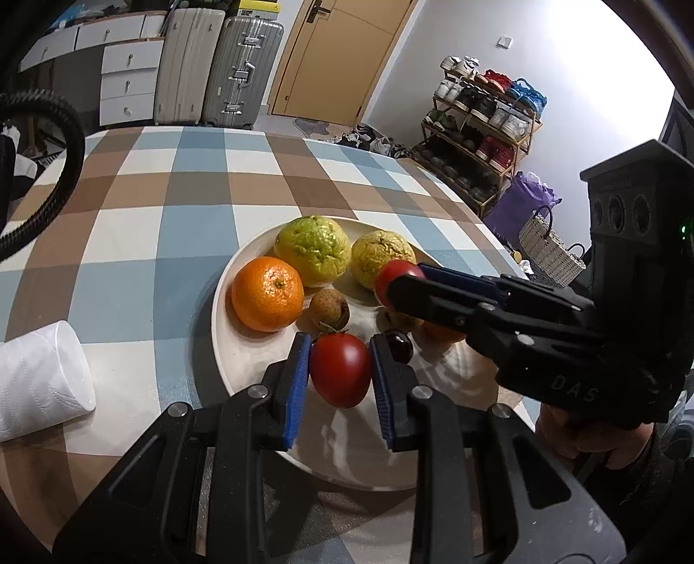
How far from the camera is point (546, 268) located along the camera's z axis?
35.67 inches

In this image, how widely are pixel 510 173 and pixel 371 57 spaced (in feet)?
6.067

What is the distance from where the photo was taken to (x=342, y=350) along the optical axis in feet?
0.352

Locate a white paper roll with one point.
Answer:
[38, 377]

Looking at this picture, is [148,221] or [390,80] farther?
[390,80]

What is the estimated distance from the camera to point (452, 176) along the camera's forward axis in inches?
63.15

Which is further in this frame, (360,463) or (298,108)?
(298,108)

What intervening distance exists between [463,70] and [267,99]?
168.1 cm

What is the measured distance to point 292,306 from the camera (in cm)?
13.7

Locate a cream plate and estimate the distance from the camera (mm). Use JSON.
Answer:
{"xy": [226, 347], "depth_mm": 120}

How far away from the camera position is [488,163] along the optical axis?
53.58 inches

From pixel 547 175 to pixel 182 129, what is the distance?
6.272 ft

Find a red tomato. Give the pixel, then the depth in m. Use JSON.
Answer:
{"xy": [340, 368], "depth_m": 0.103}

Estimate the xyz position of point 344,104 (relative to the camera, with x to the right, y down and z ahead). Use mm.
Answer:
(44, -1762, 2417)

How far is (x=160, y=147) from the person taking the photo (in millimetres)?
254

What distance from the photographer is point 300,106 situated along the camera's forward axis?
2.235 meters

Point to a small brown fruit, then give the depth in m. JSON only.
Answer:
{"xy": [330, 309], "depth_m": 0.154}

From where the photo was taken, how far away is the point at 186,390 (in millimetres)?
113

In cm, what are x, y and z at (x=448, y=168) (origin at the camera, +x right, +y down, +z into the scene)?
(74.1, -70.7, 161.7)

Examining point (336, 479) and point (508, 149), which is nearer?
point (336, 479)

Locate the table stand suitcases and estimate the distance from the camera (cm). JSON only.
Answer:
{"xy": [217, 69], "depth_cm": 111.0}

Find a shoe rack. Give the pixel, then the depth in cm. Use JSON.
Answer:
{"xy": [481, 125], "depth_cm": 142.5}

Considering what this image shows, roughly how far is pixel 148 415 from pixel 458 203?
55.0cm
